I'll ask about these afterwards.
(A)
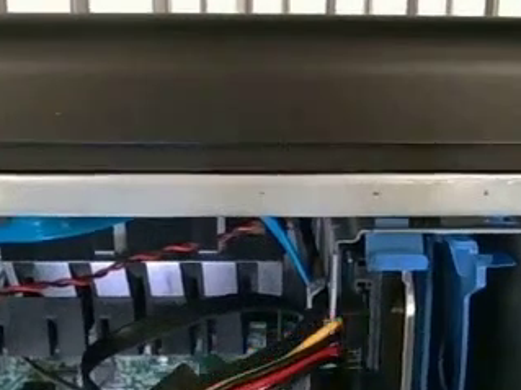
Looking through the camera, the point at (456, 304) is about 21.5 cm away.
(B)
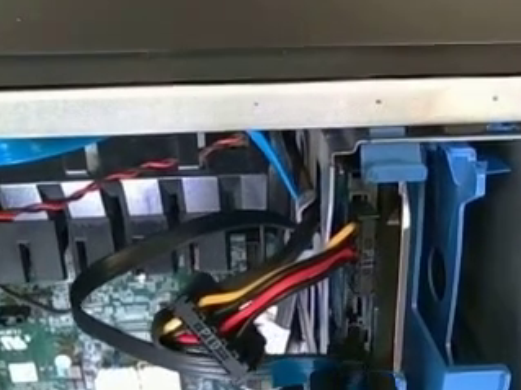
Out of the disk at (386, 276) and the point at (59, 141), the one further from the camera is the disk at (386, 276).
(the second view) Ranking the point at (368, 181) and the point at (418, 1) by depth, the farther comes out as the point at (368, 181).
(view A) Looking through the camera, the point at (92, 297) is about 25.1 cm away.
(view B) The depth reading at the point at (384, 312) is 19.0 cm.
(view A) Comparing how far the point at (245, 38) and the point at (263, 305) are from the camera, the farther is the point at (263, 305).
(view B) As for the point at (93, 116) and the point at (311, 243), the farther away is the point at (311, 243).
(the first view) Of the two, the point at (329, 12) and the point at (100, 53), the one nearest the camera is the point at (100, 53).
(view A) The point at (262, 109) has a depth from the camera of 15.5 cm.
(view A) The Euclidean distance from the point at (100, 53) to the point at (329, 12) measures 18.6 cm.
